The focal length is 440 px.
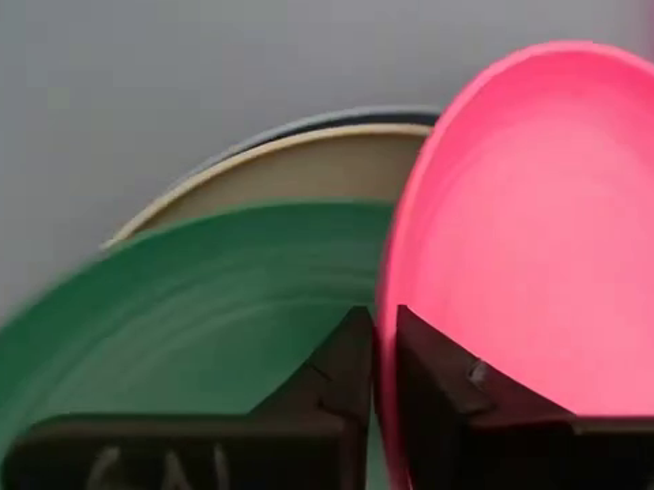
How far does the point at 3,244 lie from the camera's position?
0.16m

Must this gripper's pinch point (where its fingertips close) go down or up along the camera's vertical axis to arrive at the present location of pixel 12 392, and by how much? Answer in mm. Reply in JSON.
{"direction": "down", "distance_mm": 29}

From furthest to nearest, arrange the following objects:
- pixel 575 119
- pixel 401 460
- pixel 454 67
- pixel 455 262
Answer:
pixel 454 67 → pixel 575 119 → pixel 455 262 → pixel 401 460

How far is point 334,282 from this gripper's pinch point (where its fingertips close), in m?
0.05

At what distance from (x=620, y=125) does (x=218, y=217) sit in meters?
0.14

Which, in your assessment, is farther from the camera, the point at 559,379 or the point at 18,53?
the point at 18,53

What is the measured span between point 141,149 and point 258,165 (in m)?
0.05

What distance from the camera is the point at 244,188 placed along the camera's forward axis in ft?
0.51

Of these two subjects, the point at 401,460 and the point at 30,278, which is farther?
the point at 30,278

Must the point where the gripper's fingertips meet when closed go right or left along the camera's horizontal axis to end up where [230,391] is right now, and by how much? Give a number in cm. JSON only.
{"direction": "left", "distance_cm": 4.6}

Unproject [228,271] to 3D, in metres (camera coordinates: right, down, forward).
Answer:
(-0.033, 0.009, 0.148)

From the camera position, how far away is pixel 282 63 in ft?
0.54

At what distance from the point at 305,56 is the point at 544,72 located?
0.08 metres

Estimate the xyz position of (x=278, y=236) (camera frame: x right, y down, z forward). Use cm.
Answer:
(-1.6, -0.3, 14.9)

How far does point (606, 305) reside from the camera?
0.14 metres

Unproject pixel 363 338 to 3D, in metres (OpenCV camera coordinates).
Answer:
(0.007, 0.018, 0.085)

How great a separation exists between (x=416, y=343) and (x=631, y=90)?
0.419ft

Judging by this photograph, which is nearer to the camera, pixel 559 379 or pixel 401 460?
pixel 401 460

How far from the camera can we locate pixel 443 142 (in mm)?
119

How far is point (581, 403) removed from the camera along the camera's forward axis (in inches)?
5.36

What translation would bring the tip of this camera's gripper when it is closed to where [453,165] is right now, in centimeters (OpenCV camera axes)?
(2.3, -4.1, 1.5)

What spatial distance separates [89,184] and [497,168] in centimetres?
14.2

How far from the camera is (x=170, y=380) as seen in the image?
0.15 m

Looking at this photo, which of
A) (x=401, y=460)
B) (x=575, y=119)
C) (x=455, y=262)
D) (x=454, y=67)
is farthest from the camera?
(x=454, y=67)

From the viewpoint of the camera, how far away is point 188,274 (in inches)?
5.75

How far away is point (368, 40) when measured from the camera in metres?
0.17

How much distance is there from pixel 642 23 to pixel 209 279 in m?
0.20
